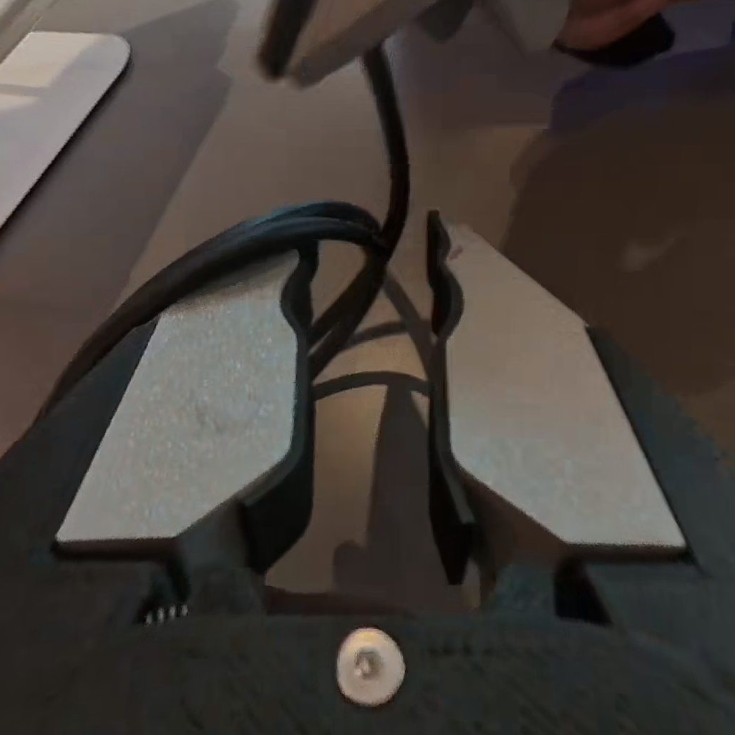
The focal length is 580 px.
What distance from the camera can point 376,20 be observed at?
95 mm

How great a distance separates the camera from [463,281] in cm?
10.3

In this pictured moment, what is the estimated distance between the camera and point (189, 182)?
250 millimetres

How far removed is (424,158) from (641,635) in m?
0.201

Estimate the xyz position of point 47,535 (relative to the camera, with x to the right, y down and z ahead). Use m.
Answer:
(-0.035, 0.017, 0.069)

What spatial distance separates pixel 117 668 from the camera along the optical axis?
5.6cm

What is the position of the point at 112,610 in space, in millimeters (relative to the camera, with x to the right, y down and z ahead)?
(-25, 23, 63)

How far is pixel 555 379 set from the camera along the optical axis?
8.5cm

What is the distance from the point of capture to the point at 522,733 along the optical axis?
0.171 ft

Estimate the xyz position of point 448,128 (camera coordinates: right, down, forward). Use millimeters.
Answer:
(35, -104, 230)

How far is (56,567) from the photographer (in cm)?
6.6

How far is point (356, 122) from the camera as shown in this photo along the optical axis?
0.797 feet

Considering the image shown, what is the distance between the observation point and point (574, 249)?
7.74 inches
